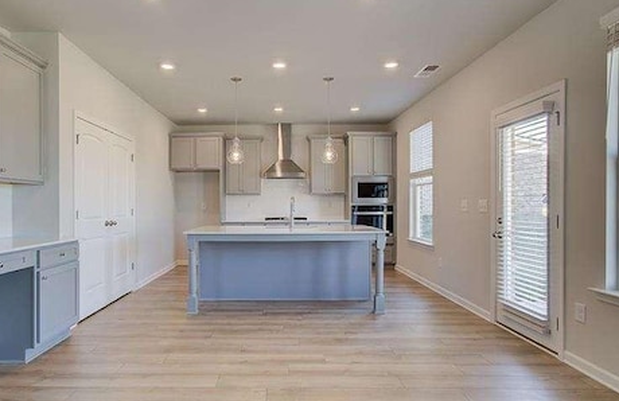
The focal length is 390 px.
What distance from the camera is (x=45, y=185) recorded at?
3255 mm

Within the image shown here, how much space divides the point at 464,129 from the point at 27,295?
14.6ft

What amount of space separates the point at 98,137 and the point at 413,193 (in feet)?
15.0

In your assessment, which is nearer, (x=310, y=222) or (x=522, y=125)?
(x=522, y=125)

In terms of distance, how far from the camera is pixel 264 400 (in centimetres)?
229

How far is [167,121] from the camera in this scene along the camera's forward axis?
6646 mm

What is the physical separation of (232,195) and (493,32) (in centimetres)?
490

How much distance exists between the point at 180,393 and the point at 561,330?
8.98 ft

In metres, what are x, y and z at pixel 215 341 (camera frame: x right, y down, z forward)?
(-0.80, 1.19, 3.24)

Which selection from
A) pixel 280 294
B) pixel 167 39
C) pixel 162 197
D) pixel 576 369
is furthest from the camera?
pixel 162 197

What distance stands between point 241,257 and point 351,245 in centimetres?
130

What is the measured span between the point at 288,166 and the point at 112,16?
360 centimetres

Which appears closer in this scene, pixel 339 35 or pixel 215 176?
pixel 339 35

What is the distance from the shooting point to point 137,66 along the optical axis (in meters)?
4.09

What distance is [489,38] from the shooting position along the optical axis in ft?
12.4

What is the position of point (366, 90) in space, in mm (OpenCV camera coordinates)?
(730, -1453, 5351)

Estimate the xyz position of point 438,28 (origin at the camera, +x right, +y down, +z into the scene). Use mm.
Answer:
(1071, -1458, 3504)

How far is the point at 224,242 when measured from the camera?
14.7ft

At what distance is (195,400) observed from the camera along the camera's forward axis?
88.4 inches

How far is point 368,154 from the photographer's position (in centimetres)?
709

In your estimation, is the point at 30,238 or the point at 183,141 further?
the point at 183,141

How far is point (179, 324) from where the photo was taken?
363 centimetres

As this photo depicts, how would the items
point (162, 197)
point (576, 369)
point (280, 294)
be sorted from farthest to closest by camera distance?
point (162, 197), point (280, 294), point (576, 369)
